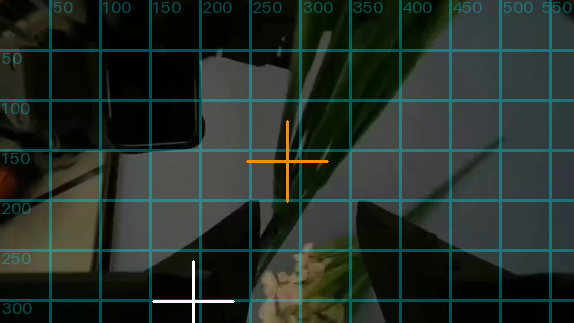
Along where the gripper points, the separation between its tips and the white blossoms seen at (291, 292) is 13.8 centimetres.
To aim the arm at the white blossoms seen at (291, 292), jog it 0.8 centimetres left and 17.1 centimetres down.
